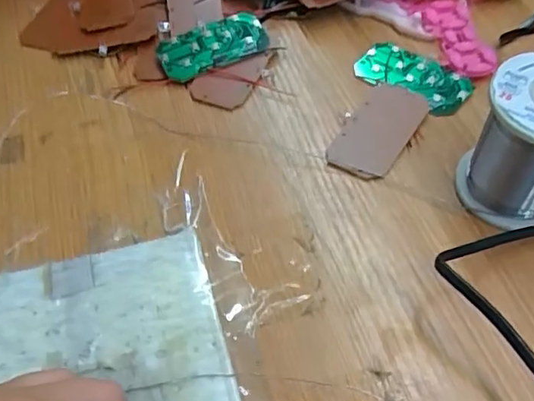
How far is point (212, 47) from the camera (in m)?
0.361
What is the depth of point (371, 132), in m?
0.324
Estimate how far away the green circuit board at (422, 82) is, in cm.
35.1
